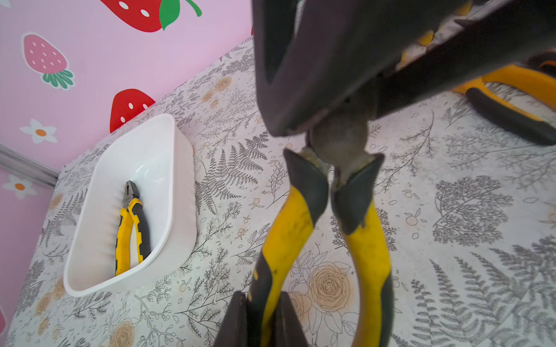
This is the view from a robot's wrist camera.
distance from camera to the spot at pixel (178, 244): 22.9 centimeters
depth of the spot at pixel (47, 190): 52.9 centimeters
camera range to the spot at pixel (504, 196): 18.4 centimeters
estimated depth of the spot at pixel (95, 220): 29.2 centimeters
